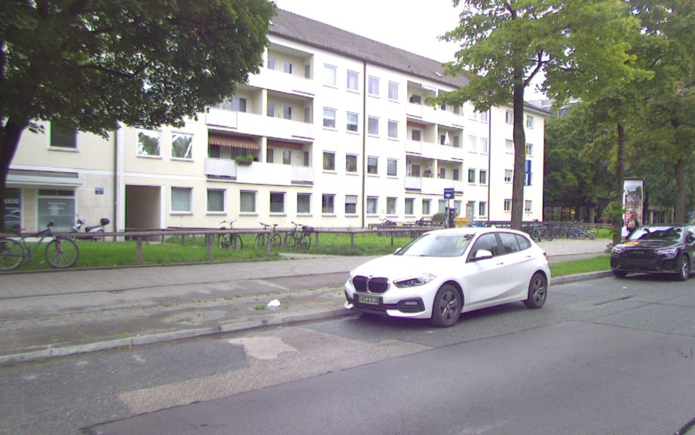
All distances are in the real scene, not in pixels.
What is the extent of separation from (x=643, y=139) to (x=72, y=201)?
89.3ft

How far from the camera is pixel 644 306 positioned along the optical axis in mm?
9461

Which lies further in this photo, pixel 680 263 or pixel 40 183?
pixel 40 183

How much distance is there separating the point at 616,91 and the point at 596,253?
7.49 m

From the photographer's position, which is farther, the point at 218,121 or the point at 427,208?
the point at 427,208

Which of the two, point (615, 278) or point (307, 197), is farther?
point (307, 197)

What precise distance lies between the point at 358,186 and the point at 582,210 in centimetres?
3918

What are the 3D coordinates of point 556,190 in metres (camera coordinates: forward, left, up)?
(61.88, -24.47, 3.04)

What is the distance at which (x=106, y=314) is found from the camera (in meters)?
7.81

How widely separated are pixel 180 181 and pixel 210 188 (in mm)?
1972

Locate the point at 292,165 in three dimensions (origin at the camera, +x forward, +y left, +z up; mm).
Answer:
(34602, 3641, 3289)

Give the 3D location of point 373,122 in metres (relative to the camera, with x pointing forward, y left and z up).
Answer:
(44.68, -2.20, 7.70)

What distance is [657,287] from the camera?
12486 mm

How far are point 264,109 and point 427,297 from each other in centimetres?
2745

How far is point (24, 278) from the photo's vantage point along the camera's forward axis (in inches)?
412

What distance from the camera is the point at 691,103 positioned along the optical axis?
23.6 m

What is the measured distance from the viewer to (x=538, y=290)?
9595mm

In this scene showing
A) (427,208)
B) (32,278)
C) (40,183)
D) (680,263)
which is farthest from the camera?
(427,208)

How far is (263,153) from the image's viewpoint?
3313 centimetres

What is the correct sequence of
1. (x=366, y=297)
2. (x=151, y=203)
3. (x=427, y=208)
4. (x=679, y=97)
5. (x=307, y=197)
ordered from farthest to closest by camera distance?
1. (x=427, y=208)
2. (x=307, y=197)
3. (x=151, y=203)
4. (x=679, y=97)
5. (x=366, y=297)

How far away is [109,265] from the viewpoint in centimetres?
1249

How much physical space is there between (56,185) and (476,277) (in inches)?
920

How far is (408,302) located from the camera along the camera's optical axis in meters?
7.60
